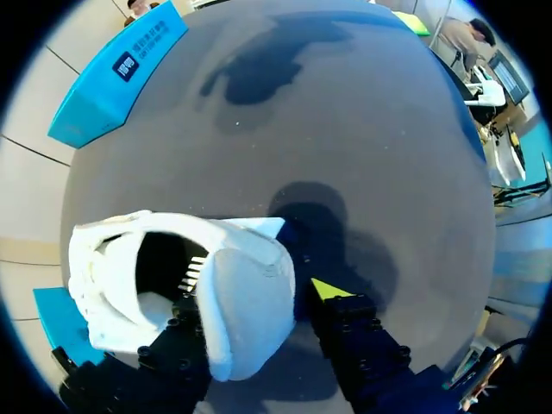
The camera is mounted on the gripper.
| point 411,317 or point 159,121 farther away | point 159,121 |
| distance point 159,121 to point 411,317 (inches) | 16.1 |
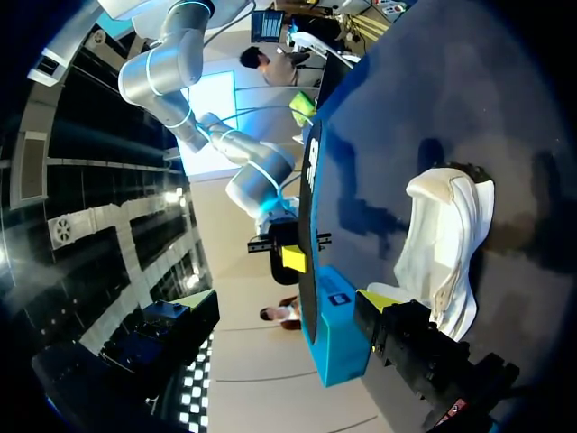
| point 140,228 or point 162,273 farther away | point 162,273 |
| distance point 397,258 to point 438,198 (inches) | 9.9 |
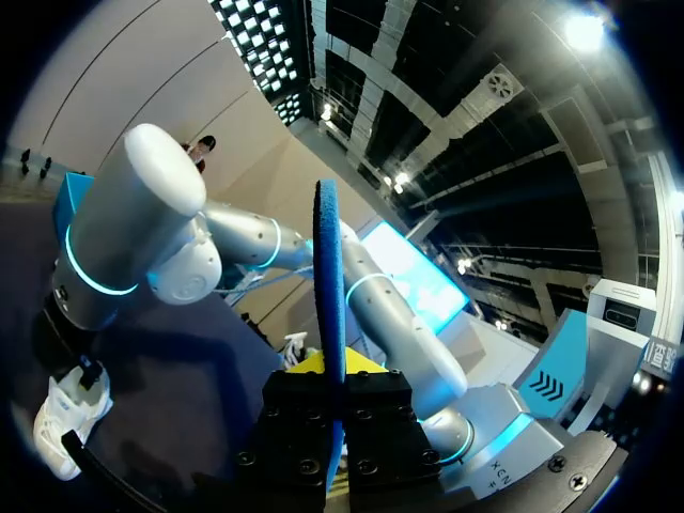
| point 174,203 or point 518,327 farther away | point 518,327 |
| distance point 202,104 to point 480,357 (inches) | 164.3 |
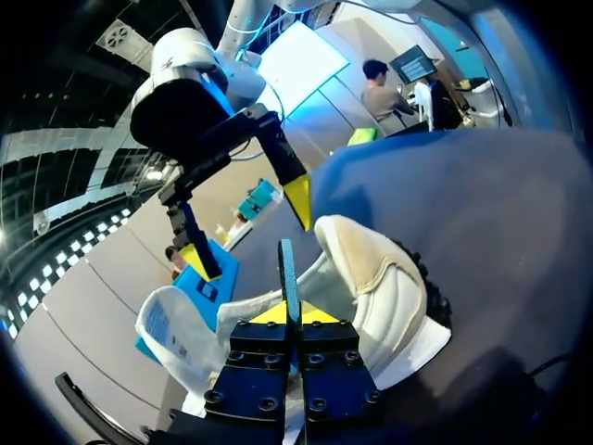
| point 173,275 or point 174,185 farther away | point 173,275 |
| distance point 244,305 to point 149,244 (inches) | 98.9 |
